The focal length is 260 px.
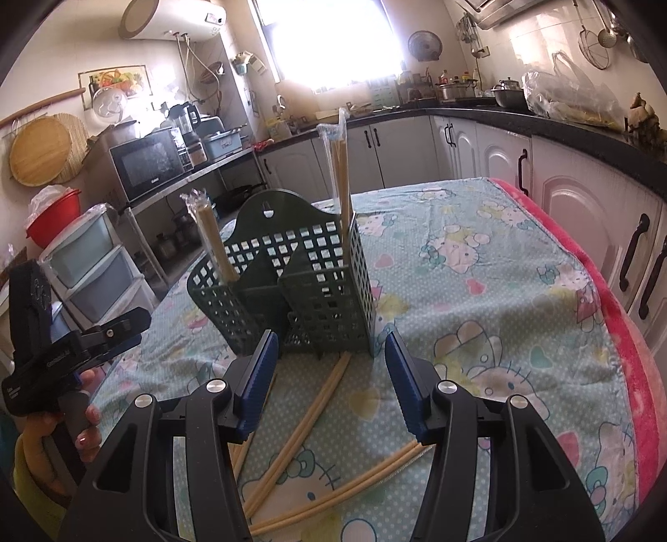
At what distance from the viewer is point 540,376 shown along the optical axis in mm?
157

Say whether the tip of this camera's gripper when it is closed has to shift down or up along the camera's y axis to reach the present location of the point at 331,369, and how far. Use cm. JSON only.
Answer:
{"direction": "down", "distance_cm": 5.9}

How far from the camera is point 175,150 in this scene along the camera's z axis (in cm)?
99.5

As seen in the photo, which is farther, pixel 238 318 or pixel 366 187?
pixel 366 187

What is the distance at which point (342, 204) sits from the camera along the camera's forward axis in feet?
0.674

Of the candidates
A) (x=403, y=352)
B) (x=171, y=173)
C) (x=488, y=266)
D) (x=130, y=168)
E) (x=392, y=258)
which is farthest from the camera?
(x=171, y=173)

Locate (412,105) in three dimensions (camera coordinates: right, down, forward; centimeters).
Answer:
(61.7, -129.8, 158.4)

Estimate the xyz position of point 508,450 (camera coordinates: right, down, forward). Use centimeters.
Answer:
(5.1, 5.1, 4.7)

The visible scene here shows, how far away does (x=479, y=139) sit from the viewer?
719 millimetres

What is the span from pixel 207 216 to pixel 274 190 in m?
0.091

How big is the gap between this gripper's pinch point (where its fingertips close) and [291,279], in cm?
9.1

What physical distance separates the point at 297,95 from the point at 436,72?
1212 millimetres

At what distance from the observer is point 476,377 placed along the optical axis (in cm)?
18.6

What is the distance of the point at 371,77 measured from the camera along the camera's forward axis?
168.2 centimetres

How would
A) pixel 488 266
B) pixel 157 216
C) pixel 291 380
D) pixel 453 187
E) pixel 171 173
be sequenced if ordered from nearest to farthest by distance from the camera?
pixel 291 380, pixel 488 266, pixel 453 187, pixel 171 173, pixel 157 216

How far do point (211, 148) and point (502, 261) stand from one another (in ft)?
5.210

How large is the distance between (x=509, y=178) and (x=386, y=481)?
77.6cm

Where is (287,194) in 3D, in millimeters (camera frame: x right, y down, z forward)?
(-43, -79, 242)

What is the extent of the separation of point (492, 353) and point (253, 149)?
6.109ft

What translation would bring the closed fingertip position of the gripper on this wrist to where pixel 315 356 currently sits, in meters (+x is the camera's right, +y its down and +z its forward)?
(-0.018, 0.051, 0.135)

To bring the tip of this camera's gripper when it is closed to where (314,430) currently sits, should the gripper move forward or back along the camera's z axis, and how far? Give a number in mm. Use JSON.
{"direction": "forward", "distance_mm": 65}

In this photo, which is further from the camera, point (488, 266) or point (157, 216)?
point (157, 216)

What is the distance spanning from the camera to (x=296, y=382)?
0.794 ft

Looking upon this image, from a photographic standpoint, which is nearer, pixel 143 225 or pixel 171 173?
pixel 171 173

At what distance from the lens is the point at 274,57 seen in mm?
1679

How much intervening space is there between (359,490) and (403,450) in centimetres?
4.6

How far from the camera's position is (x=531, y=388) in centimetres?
15.3
